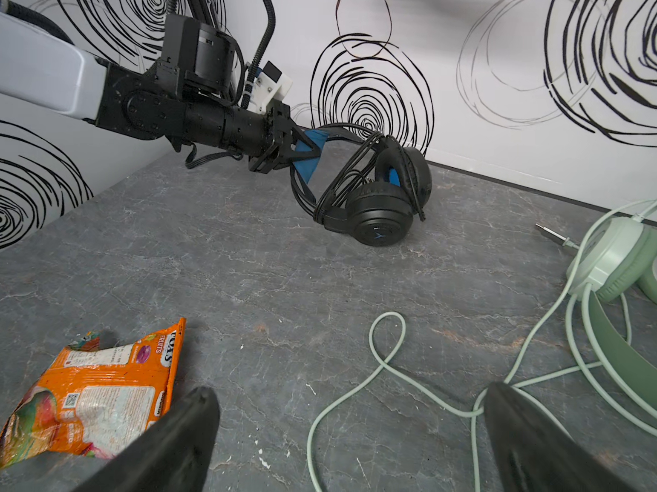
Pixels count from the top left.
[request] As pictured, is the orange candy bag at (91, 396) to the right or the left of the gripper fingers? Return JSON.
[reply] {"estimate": "left"}
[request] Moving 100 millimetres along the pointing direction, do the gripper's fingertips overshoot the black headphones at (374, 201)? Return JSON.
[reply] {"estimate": false}
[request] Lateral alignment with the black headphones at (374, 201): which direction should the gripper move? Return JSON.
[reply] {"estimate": "right"}
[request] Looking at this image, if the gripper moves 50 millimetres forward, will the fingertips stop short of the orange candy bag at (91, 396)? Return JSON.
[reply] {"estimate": true}
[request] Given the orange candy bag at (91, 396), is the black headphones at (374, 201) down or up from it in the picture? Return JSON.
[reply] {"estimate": "up"}
